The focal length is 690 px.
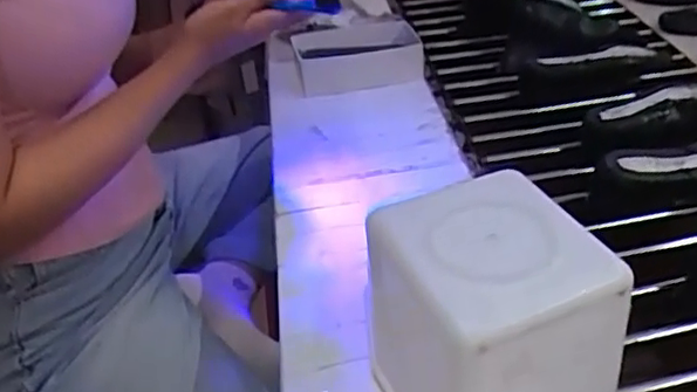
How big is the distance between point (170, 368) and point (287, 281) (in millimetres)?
192

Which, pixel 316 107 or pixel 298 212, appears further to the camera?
pixel 316 107

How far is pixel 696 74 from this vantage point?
1057 mm

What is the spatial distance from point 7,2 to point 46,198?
184 mm

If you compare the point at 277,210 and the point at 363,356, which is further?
the point at 277,210

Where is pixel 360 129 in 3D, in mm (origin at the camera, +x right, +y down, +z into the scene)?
(18, -89, 936)

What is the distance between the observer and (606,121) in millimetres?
869

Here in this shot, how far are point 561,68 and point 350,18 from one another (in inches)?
14.23

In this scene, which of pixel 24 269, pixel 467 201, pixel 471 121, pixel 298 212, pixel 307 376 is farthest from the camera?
pixel 471 121

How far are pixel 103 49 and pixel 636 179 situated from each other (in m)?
0.60

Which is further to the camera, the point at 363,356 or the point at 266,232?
the point at 266,232

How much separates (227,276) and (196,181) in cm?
19.2

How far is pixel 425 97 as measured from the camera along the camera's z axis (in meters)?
0.98

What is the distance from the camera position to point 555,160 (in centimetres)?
91.5

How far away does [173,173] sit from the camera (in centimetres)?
105.4

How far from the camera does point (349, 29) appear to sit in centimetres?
115.0

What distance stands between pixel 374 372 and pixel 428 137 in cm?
41.9

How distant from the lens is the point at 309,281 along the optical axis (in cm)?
68.1

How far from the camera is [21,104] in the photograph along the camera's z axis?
2.236 feet

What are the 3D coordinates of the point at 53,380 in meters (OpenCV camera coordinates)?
(-0.284, 0.182, 0.729)

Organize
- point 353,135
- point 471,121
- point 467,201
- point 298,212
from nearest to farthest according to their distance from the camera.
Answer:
point 467,201 → point 298,212 → point 353,135 → point 471,121

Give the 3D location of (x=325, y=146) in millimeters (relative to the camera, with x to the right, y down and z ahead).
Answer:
(-28, -64, 928)

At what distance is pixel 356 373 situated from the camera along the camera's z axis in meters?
0.58
